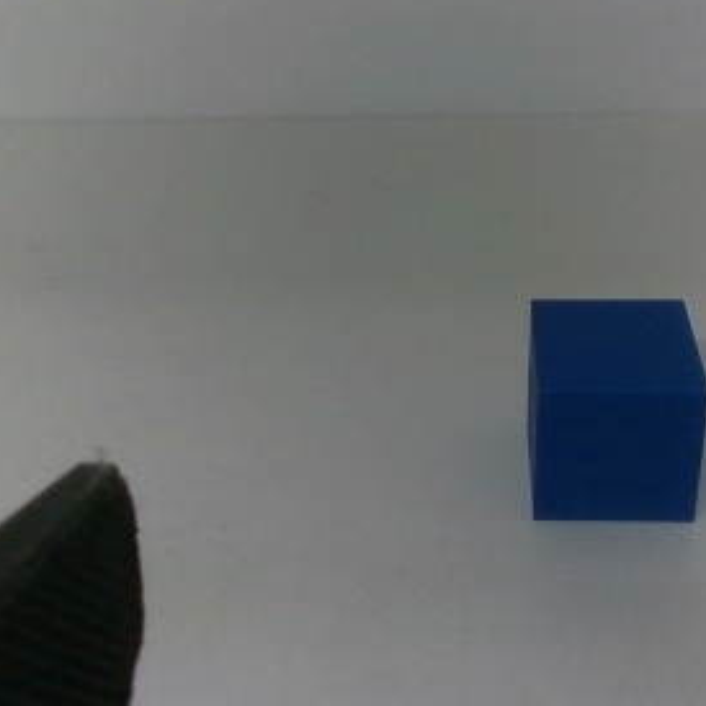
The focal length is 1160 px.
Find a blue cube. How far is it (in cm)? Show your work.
Position in the image: (614, 410)
Endpoints: (619, 300), (619, 519)
Apparent size = 519 − 300 = 219 px
True size ≈ 6.7 cm
Distance from the camera = focal length × true size ÷ apparent size = 1160 × 6.7 ÷ 219 = 35.5 cm
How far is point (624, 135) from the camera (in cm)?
62.7
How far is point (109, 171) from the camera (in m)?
0.581
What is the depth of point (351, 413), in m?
0.417
